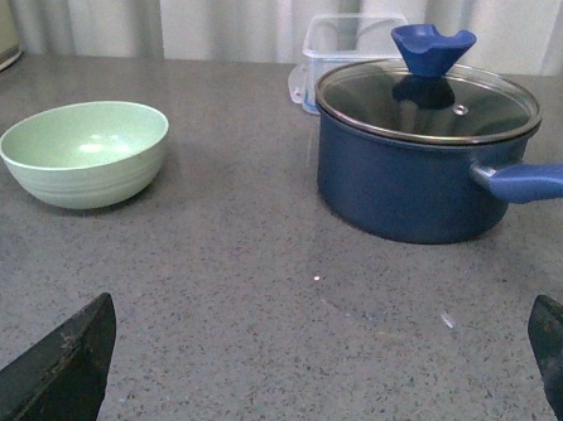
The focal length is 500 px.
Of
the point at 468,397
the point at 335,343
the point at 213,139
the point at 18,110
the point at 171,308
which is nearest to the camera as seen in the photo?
the point at 468,397

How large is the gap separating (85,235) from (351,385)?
0.762ft

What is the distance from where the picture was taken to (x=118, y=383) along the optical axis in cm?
27.1

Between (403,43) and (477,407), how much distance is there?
0.813 feet

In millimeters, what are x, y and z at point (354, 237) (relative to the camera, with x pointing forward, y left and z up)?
(386, -55, -21)

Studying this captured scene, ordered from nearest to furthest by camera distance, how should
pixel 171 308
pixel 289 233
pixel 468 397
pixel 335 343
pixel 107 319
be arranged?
pixel 107 319 < pixel 468 397 < pixel 335 343 < pixel 171 308 < pixel 289 233

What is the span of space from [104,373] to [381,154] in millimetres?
279

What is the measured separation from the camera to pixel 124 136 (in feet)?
1.550

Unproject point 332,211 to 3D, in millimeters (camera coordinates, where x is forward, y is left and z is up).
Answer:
(418, -42, 0)

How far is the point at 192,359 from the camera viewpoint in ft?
0.935

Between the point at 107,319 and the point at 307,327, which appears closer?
the point at 107,319

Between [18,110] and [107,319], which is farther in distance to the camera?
[18,110]

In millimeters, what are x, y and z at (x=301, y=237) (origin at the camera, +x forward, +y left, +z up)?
(385, -15, -20)

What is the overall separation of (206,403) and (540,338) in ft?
0.656

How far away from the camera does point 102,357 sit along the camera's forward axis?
9.3 cm

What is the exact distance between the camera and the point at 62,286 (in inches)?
13.19

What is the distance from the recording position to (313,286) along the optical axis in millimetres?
339

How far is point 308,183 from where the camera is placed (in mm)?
457

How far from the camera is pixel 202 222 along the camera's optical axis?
0.402 meters

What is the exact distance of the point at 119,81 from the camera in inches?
27.45

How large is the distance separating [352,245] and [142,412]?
0.624 ft

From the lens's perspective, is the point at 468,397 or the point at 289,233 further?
the point at 289,233

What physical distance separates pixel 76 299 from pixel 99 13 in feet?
1.925
